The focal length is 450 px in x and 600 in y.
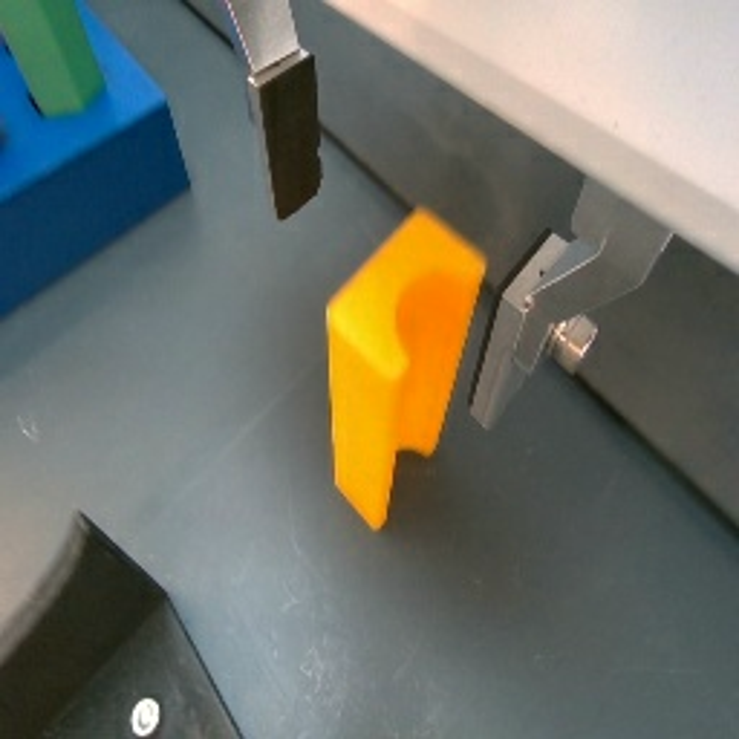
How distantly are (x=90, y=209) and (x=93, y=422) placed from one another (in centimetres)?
10.0

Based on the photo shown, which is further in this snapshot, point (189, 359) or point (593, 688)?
point (189, 359)

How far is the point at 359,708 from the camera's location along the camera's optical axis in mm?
181

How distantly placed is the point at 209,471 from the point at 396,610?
10.3 cm

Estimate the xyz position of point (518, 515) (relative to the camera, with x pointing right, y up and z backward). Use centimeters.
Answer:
(7.5, -5.3, -21.6)

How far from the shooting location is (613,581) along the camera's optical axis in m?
0.20

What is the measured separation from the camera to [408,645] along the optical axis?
0.627ft

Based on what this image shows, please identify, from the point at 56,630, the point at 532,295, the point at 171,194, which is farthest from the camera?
the point at 171,194

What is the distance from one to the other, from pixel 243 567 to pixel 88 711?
0.226ft

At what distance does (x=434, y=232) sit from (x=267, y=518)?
127 millimetres

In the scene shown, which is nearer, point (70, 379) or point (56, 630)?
point (56, 630)

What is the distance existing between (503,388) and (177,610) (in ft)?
0.52

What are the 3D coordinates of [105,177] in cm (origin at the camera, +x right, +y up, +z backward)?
(-14.9, 8.4, -26.1)

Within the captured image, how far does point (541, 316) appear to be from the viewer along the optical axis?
107mm

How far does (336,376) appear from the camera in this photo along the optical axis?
0.15 m

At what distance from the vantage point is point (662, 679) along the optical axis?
0.19 meters

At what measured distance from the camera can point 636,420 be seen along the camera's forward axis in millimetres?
226

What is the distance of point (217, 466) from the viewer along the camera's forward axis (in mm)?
223

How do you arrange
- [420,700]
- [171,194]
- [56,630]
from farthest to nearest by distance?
[171,194], [420,700], [56,630]

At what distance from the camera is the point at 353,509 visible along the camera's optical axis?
21.5 centimetres

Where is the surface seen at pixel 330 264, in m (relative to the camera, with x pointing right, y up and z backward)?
(-0.019, 0.049, -0.280)

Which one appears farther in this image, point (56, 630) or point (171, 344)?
point (171, 344)

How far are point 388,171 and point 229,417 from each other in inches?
6.22
